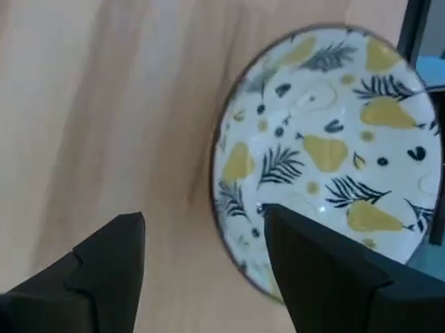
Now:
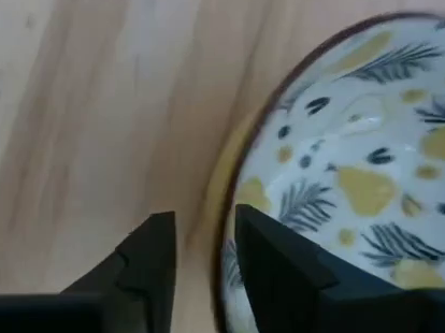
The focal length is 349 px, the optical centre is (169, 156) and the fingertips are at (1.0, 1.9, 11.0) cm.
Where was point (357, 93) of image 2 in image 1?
[311, 80]
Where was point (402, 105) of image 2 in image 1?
[343, 87]
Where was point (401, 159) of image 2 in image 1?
[348, 127]
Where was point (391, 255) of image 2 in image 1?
[347, 198]
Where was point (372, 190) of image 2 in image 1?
[330, 152]
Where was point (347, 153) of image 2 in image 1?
[310, 124]
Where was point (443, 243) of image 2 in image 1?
[381, 186]
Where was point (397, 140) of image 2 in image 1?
[344, 113]
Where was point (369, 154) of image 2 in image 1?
[326, 125]
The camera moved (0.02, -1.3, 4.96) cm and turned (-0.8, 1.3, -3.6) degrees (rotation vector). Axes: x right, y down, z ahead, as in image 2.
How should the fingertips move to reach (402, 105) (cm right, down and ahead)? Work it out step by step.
Match in image 1: (343, 87)
Lens distortion: small
Corrected for the turn = (343, 87) rotated by (0.8, -1.3, 3.6) degrees = (338, 93)
Disparity in x = 338 - 402 = -64 px
Pixels from centre = 338 - 169 = 169 px
Depth = (focal length * move right - pixels from centre * move ahead) / disparity = (349 * 0.02 - 169 * 4.96) / (-64) = (6.98 - 838.24) / (-64) = -831.26 / (-64) = 13.0 cm
Right of the camera = (x - centre x) * depth / focal length = (402 - 169) * 13.0 / 349 = 8.7 cm
Down from the camera = (y - centre y) * depth / focal length = (105 - 156) * 13.0 / 349 = -1.9 cm
From the fingertips = (right, down, depth) - fingertips = (8.7, -1.9, 13.0) - (1.0, 1.9, 11.0) = (7.7, -3.8, 2.0) cm
Would the fingertips close on that exact spot? no
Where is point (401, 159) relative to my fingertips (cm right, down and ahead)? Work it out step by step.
Match in image 1: (348, 127)
Lens distortion: small
Corrected for the turn = (348, 127) rotated by (0.8, -1.3, 3.6) degrees = (340, 133)
Disparity in x = 340 - 401 = -61 px
Pixels from centre = 340 - 169 = 171 px
Depth = (focal length * move right - pixels from centre * move ahead) / disparity = (349 * 0.02 - 171 * 4.96) / (-61) = (6.98 - 848.16) / (-61) = -841.18 / (-61) = 13.8 cm
Right of the camera = (x - centre x) * depth / focal length = (401 - 169) * 13.8 / 349 = 9.2 cm
Down from the camera = (y - centre y) * depth / focal length = (159 - 156) * 13.8 / 349 = 0.1 cm
From the fingertips = (right, down, depth) - fingertips = (9.2, 0.1, 13.8) - (1.0, 1.9, 11.0) = (8.2, -1.8, 2.8) cm
Would the fingertips close on that exact spot? no
